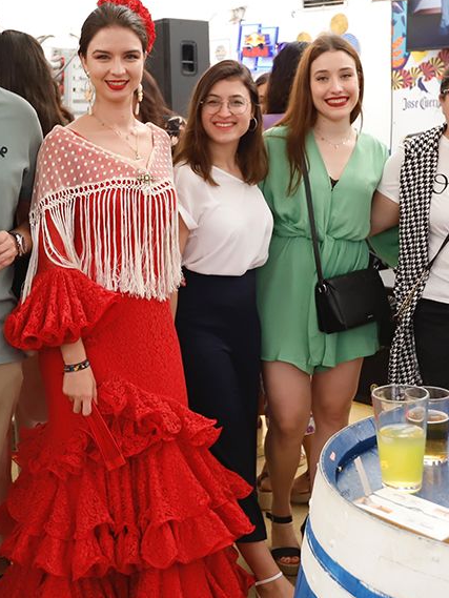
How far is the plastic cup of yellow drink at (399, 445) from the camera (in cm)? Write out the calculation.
Edges: (399, 384), (399, 491)
Real span ≈ 17.6 cm
Apparent span = 491 − 384 = 107 px
Focal length ≈ 830 px
Distance from the camera = focal length × real span / apparent span = 830 × 17.6 / 107 = 136.5 cm
